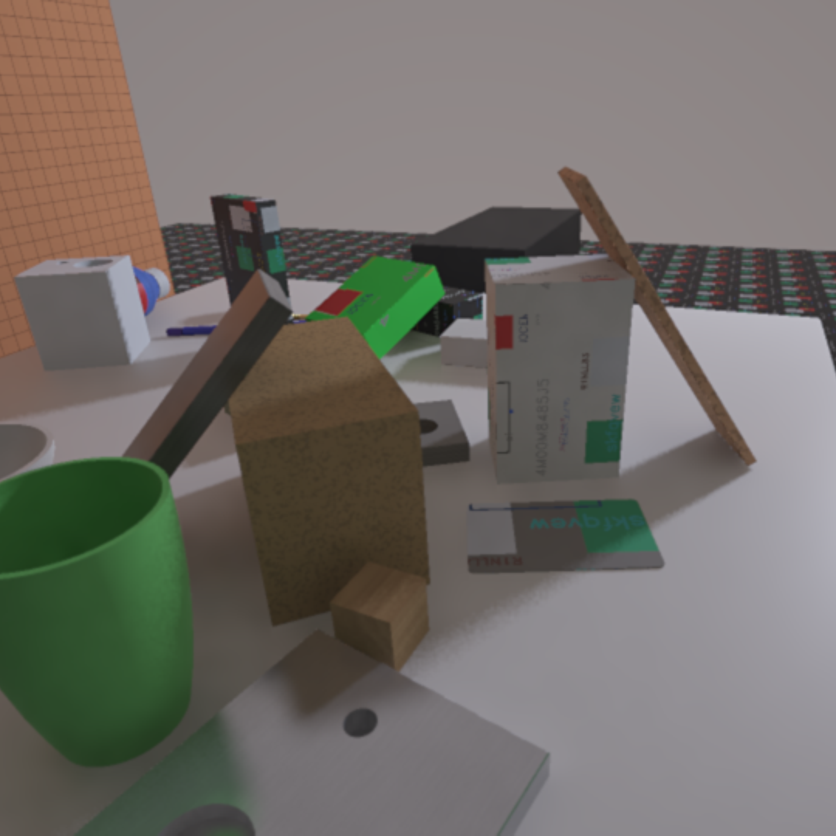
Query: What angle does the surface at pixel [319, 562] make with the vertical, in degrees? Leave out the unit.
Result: 0
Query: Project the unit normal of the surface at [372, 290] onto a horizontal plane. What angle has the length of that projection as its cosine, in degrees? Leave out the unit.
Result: 66
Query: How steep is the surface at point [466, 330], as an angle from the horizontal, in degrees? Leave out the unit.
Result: 1
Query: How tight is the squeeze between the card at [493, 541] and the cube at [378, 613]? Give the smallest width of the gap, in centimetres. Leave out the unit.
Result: 3.8
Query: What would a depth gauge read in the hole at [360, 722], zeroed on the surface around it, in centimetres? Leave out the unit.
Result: 0.9
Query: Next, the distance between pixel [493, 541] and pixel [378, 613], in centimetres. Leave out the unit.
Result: 8.8
